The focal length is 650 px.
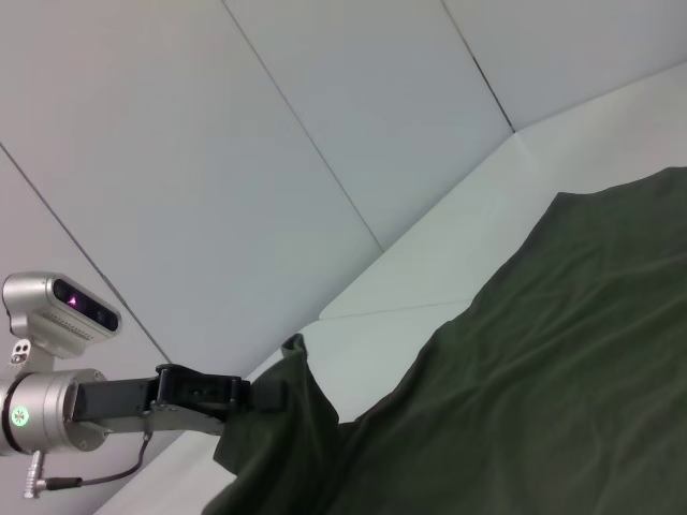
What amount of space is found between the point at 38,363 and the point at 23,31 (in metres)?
0.53

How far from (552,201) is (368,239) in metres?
0.38

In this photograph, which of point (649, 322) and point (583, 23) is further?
point (583, 23)

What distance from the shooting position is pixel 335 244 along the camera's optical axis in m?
1.04

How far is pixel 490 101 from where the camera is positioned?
124.6 cm

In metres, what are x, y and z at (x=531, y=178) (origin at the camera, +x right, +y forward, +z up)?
(0.262, 0.938, 0.118)

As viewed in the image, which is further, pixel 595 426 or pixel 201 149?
pixel 201 149

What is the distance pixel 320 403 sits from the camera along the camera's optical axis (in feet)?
1.64

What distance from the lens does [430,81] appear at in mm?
1179

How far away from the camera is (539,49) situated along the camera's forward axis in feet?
3.73

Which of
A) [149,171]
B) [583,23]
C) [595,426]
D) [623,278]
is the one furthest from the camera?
[583,23]

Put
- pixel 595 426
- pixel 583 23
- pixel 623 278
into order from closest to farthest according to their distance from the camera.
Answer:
pixel 595 426 < pixel 623 278 < pixel 583 23

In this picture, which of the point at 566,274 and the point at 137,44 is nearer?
the point at 566,274

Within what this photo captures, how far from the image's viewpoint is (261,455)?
1.469 feet

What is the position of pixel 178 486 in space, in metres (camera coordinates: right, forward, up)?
(-0.186, 0.716, -0.247)

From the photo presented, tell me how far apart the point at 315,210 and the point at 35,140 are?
0.40 m

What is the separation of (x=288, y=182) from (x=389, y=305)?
0.30 meters

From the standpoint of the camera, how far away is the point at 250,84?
3.269 feet

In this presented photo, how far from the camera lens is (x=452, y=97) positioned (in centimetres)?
120.2

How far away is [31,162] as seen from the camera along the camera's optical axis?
0.83m

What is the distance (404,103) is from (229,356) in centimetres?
53.7

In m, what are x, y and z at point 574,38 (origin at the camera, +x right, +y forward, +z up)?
(0.371, 1.080, 0.367)

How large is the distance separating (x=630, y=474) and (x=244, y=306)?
684mm
